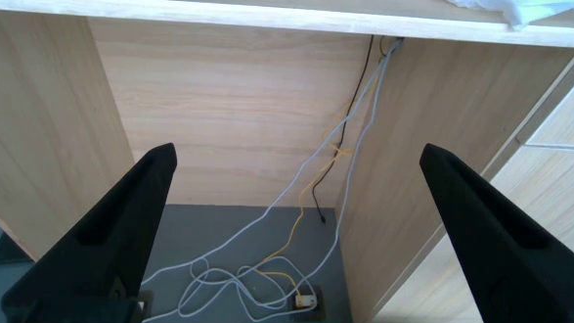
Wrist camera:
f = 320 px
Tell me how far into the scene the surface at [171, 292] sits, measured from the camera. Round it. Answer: 108 centimetres.
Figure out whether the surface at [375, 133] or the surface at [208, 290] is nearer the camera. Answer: The surface at [375, 133].
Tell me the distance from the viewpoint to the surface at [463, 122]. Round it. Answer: 55 centimetres.
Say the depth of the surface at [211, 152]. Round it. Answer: 110 centimetres.
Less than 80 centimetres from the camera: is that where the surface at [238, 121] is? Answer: No.
